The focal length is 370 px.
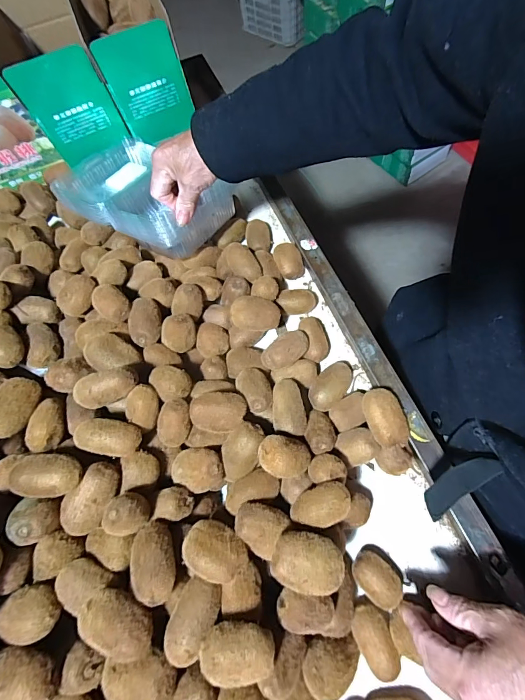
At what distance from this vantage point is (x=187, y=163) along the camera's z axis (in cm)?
42.2

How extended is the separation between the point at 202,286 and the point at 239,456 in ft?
0.79

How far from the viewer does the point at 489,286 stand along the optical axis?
22.8cm

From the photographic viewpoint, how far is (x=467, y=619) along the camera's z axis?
12.92 inches

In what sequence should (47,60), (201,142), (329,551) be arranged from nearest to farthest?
1. (329,551)
2. (201,142)
3. (47,60)

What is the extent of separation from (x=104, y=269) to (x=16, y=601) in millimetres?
373

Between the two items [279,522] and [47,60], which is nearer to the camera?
[279,522]

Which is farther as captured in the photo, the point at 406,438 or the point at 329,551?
the point at 406,438

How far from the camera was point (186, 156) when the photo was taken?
41.9 centimetres

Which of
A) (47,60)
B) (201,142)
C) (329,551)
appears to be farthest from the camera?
(47,60)

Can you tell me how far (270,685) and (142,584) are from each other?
13.8 centimetres

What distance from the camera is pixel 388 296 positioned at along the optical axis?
136.6 centimetres

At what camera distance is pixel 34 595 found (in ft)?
1.28

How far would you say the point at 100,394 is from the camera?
0.43 m

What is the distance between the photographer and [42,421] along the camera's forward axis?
43.5 cm

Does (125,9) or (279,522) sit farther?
(125,9)

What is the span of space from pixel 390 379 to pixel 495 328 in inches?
9.51

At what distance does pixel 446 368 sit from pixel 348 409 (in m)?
0.13

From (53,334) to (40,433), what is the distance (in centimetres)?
14.0

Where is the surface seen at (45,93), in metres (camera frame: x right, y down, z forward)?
(-0.334, -0.401, 0.544)

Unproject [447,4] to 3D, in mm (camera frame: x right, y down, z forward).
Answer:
(130, -243, 220)

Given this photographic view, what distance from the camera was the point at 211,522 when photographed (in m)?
0.40

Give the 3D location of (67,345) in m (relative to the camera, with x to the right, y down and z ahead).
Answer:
(-0.259, -0.014, 0.516)
